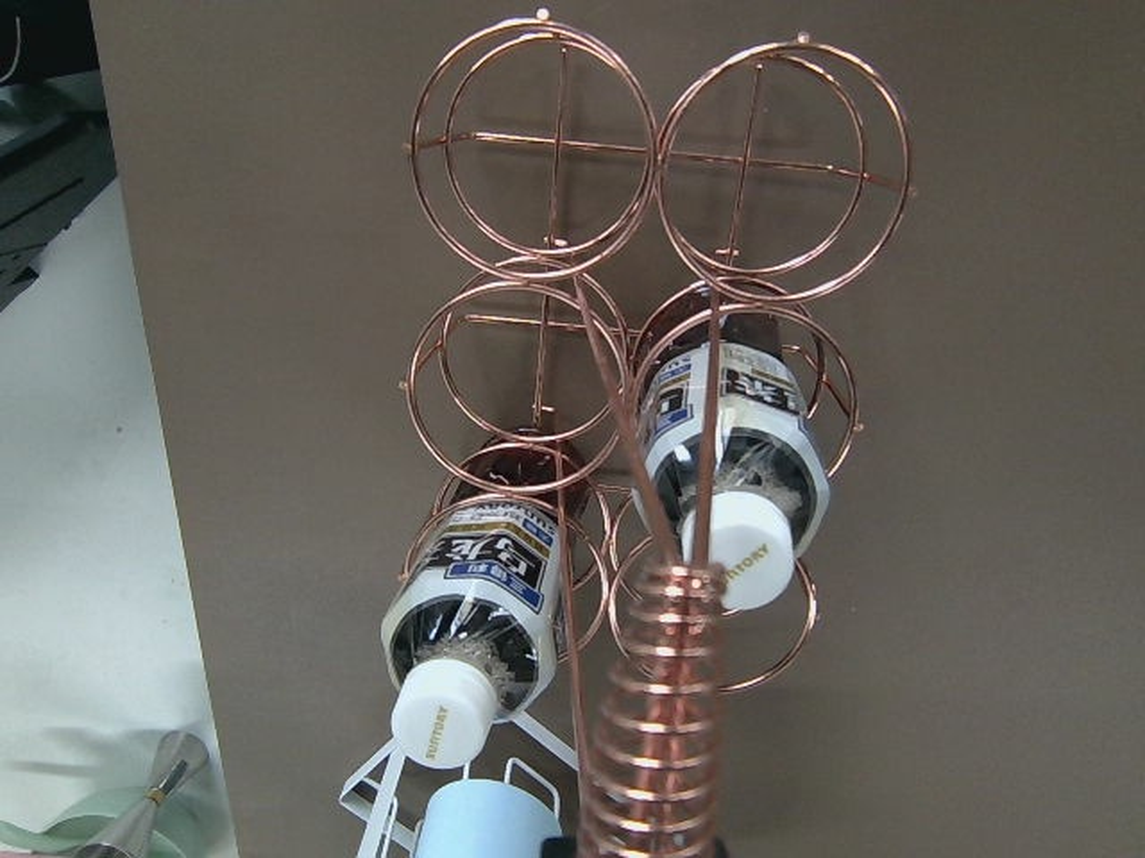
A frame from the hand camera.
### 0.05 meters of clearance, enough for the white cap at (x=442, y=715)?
Yes

